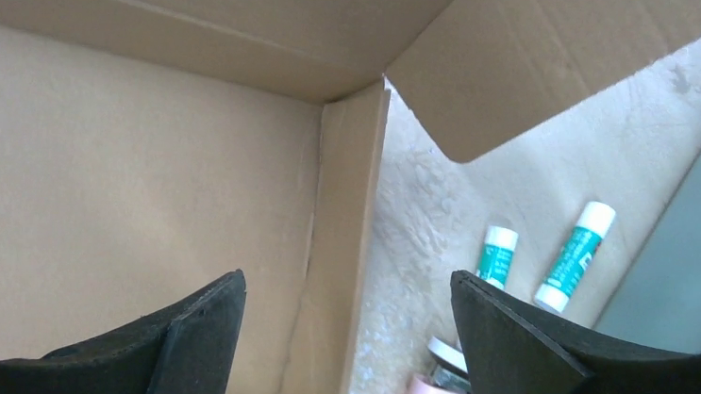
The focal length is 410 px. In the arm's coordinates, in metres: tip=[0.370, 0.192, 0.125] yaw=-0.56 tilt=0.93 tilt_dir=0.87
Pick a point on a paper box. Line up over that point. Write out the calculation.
Paper box: pixel (147, 175)
Where the gripper would land: (323, 256)
Offset right in the image ~ -0.091 m
Offset up in the image ~ 0.041 m
Image right, in the arm's axes = (cos(yaw), sin(yaw)) = (cos(-0.56), sin(-0.56)) = (0.847, -0.531)
Image up, in the arm's axes = (-sin(yaw), cos(yaw)) = (0.531, 0.847)
Move = offset right * image right + offset up * image up = -0.091 * (0.847, -0.531) + 0.041 * (0.531, 0.847) = (-0.055, 0.083) m
New position = tip + move = (0.370, 0.192) + (-0.055, 0.083) = (0.315, 0.275) m
Length of the move = sqrt((-0.055)**2 + 0.083**2) = 0.100 m
Already lined up (within 0.02 m)? 0.100 >= 0.02, so no
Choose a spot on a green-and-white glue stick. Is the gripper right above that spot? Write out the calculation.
Green-and-white glue stick: pixel (500, 237)
Where the gripper would land: (323, 256)
Offset right in the image ~ 0.116 m
Offset up in the image ~ 0.011 m
Image right, in the arm's axes = (cos(yaw), sin(yaw)) = (cos(-0.56), sin(-0.56)) = (0.847, -0.531)
Image up, in the arm's axes = (-sin(yaw), cos(yaw)) = (0.531, 0.847)
Move = offset right * image right + offset up * image up = 0.116 * (0.847, -0.531) + 0.011 * (0.531, 0.847) = (0.104, -0.052) m
New position = tip + move = (0.370, 0.192) + (0.104, -0.052) = (0.474, 0.140) m
Length of the move = sqrt(0.104**2 + (-0.052)**2) = 0.116 m
Lined up (within 0.02 m)? 0.116 >= 0.02, so no
